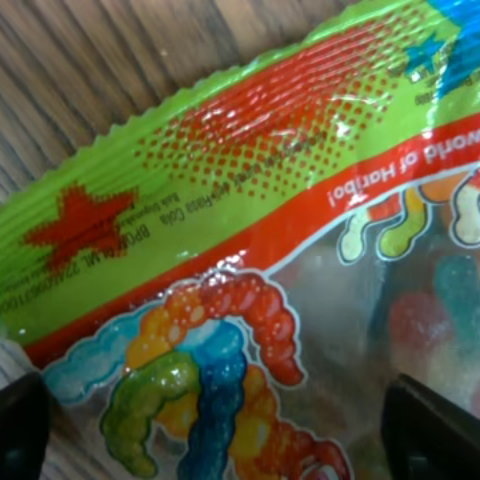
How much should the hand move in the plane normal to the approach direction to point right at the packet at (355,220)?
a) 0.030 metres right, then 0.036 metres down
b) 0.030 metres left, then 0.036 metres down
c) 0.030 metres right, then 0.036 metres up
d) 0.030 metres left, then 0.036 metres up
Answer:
c
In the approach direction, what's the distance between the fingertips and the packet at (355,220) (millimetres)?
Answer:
14 millimetres.
